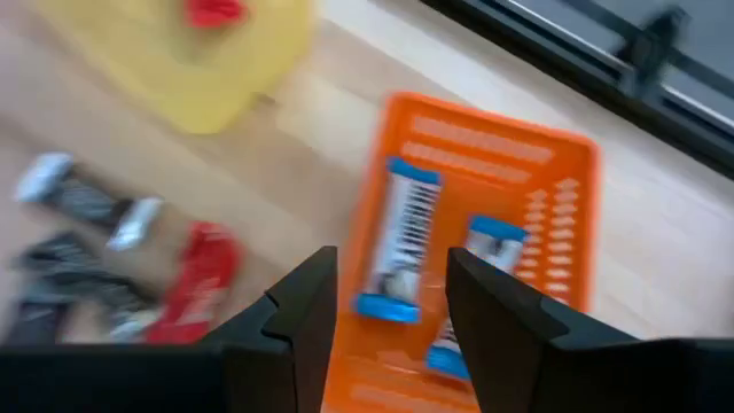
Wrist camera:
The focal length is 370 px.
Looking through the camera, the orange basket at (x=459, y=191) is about 23.4 centimeters away.
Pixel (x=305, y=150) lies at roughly 23.9 centimeters from the camera.
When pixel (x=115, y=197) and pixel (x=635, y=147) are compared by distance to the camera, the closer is pixel (x=115, y=197).
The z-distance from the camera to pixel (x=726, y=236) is 24.2 centimeters.
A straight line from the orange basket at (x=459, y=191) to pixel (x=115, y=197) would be 20.4 centimeters long.
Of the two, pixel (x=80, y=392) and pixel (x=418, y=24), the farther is pixel (x=418, y=24).
